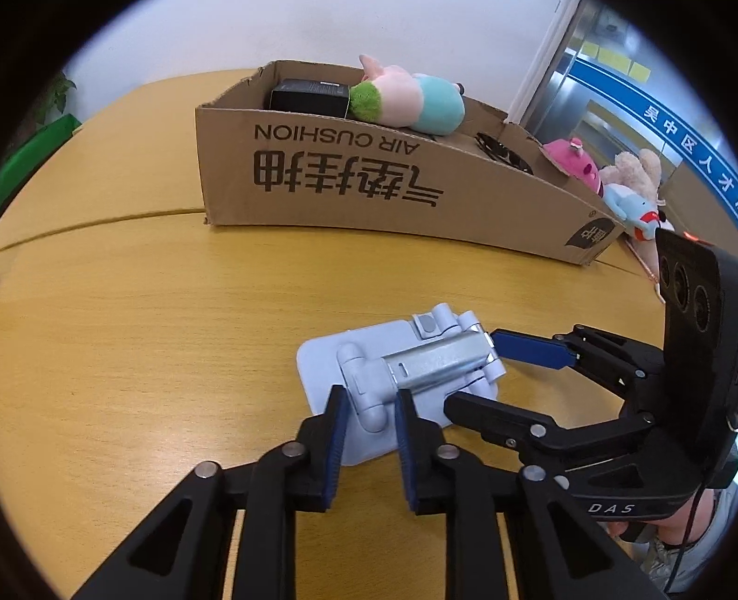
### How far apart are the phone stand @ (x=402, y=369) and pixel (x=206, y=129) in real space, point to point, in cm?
Looks like 16.5 centimeters.

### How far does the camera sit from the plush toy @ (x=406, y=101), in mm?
Estimated at 319 millimeters.

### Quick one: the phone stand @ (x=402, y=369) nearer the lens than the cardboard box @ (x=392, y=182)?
Yes

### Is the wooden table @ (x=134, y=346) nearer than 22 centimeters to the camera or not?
Yes

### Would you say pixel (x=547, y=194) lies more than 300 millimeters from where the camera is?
No

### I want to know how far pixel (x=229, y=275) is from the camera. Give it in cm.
Estimated at 16.3 centimeters.

